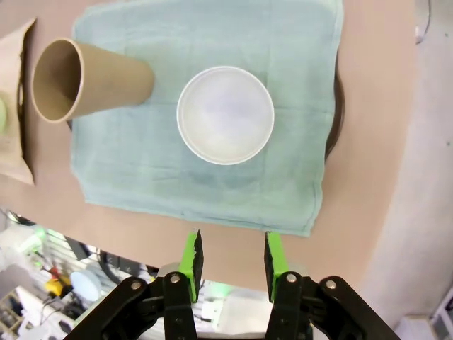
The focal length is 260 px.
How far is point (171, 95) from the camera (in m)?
0.343
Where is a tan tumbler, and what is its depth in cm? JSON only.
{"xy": [79, 93], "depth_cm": 19.5}
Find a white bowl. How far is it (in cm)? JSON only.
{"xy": [225, 108], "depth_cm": 32.7}
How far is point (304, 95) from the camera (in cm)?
30.7
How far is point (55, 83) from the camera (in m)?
0.236
